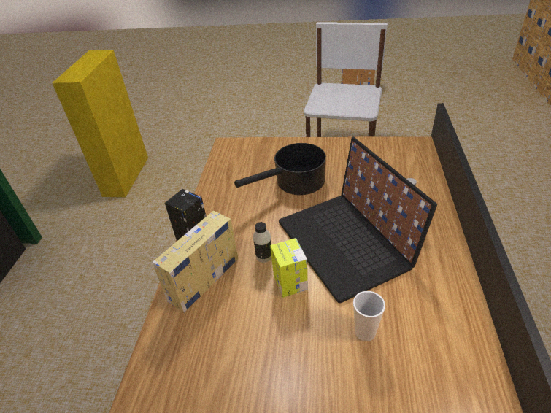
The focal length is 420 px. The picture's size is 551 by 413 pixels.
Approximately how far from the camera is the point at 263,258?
1.155 meters

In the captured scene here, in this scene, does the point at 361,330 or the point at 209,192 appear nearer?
the point at 361,330

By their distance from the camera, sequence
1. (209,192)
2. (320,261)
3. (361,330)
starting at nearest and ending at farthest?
1. (361,330)
2. (320,261)
3. (209,192)

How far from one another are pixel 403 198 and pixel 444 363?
0.395 metres

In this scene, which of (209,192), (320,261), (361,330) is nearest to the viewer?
(361,330)

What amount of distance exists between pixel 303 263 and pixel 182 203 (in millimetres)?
349

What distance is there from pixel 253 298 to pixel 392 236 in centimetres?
41.5

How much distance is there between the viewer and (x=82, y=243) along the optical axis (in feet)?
8.004

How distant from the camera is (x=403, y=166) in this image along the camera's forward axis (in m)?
1.455

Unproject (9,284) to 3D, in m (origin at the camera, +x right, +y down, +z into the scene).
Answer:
(-1.435, 0.419, 2.241)

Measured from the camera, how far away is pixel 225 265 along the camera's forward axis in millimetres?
1139

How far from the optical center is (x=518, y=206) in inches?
95.44

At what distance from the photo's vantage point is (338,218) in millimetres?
1260

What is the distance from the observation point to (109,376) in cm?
181.0

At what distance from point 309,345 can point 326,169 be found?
2.236 ft

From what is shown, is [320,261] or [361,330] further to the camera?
[320,261]

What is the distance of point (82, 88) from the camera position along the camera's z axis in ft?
7.306

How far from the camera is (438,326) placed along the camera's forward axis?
983 mm

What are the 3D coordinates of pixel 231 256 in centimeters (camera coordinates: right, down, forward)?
(-12.1, 13.7, 114.8)

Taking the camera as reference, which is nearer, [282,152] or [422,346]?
[422,346]

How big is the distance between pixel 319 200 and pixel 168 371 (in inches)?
26.83

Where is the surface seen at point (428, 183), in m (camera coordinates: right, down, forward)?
(0.501, -0.076, 1.375)

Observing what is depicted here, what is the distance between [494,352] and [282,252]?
1.709 ft
